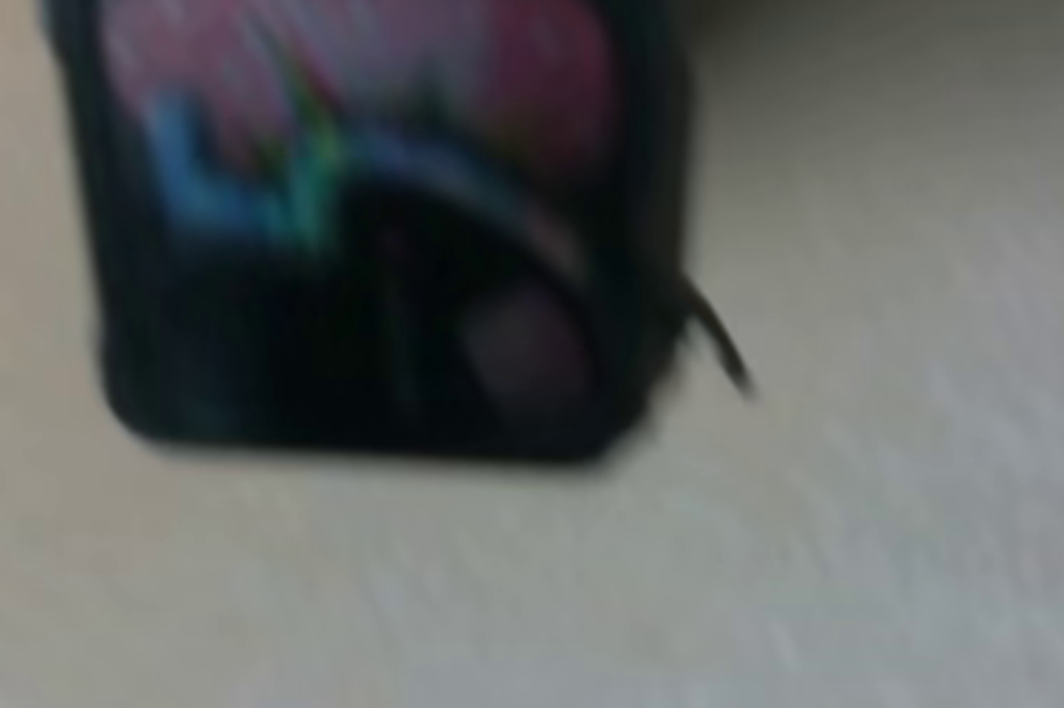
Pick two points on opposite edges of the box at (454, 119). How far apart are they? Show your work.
True span: about 4.3 cm
Endpoints: (79, 182), (689, 81)
Span in the image = sqrt((689 - 79)^2 + (182 - 81)^2) = 618 px
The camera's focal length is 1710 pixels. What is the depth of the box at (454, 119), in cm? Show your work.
Distance = focal length * true span / span in the image = 1710 * 4.3 / 618 = 11.9 cm
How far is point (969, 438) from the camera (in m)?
0.22
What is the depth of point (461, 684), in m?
0.24
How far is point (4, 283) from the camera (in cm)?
21.2
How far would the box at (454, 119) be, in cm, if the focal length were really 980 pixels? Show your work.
Distance = focal length * true span / span in the image = 980 * 4.3 / 618 = 6.8 cm
